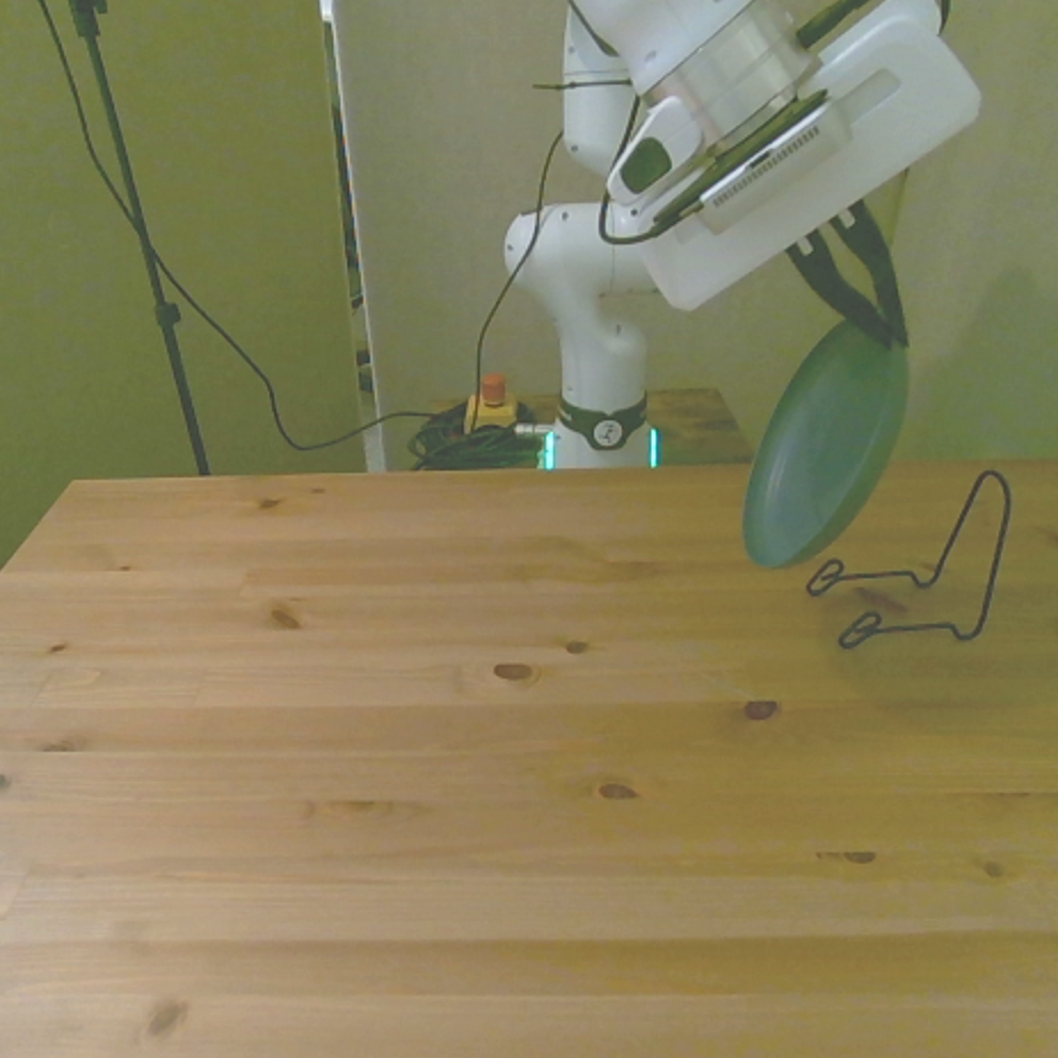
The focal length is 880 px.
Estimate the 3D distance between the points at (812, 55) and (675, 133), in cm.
8.0
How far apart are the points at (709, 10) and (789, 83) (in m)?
0.06
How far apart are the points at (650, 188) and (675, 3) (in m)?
0.10
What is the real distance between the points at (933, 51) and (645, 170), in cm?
15.5
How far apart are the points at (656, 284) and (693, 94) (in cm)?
11.7
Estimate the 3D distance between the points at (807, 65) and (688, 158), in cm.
7.5
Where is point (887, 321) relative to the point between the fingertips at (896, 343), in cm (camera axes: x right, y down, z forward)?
-1.4, -1.1, -1.7
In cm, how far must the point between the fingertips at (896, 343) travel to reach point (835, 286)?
6.0
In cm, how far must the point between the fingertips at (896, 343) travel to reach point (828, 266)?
7.3
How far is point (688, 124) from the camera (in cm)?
49.3
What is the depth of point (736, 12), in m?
0.46
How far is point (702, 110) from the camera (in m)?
0.49
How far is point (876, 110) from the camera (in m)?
0.48
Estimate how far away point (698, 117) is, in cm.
48.9
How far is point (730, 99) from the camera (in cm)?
47.7
